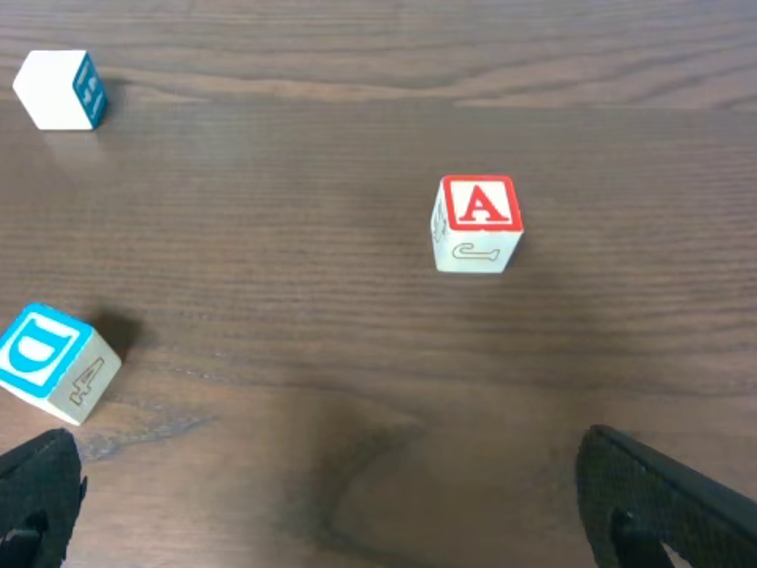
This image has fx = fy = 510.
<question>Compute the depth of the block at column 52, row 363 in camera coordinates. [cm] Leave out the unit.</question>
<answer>17.4</answer>
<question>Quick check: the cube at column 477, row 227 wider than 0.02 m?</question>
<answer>yes</answer>
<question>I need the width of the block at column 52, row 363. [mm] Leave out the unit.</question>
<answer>39</answer>
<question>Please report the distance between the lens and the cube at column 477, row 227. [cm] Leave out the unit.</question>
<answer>20.2</answer>
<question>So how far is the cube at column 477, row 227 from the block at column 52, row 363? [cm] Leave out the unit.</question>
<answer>16.3</answer>
